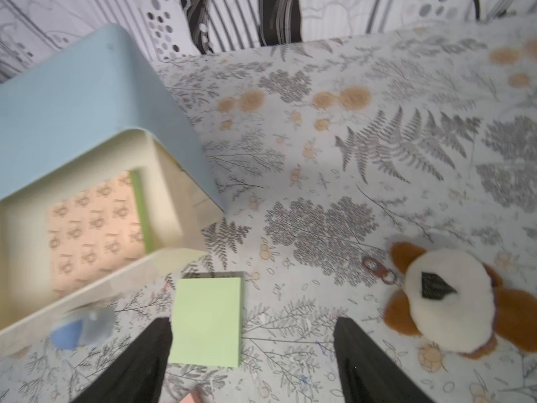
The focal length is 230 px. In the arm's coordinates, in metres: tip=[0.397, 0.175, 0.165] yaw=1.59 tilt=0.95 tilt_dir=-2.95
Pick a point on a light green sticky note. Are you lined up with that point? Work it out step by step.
Light green sticky note: pixel (207, 308)
Spot straight below the gripper: (289, 326)
Gap right in the image ≈ -0.090 m
Gap up in the image ≈ 0.016 m
Image right, in the arm's axes = (cos(yaw), sin(yaw)) = (cos(1.59), sin(1.59)) = (-0.019, 1.000)
Image up, in the arm's axes = (-sin(yaw), cos(yaw)) = (-1.000, -0.019)
Move = gap right * image right + gap up * image up = -0.090 * (-0.019, 1.000) + 0.016 * (-1.000, -0.019) = (-0.014, -0.090) m
New position = tip + move = (0.397, 0.175) + (-0.014, -0.090) = (0.383, 0.085) m
Length of the move = sqrt((-0.014)^2 + (-0.090)^2) = 0.091 m
Lined up (within 0.02 m)? 0.091 >= 0.02, so no
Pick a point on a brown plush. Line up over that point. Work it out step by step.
Brown plush: pixel (519, 312)
Spot straight below the gripper: (289, 326)
Gap right in the image ≈ 0.170 m
Gap up in the image ≈ 0.010 m
Image right, in the arm's axes = (cos(yaw), sin(yaw)) = (cos(1.59), sin(1.59)) = (-0.019, 1.000)
Image up, in the arm's axes = (-sin(yaw), cos(yaw)) = (-1.000, -0.019)
Move = gap right * image right + gap up * image up = 0.170 * (-0.019, 1.000) + 0.010 * (-1.000, -0.019) = (-0.013, 0.170) m
New position = tip + move = (0.397, 0.175) + (-0.013, 0.170) = (0.384, 0.345) m
Length of the move = sqrt((-0.013)^2 + 0.170^2) = 0.170 m
Lined up before the move (within 0.02 m)? 0.170 >= 0.02, so no
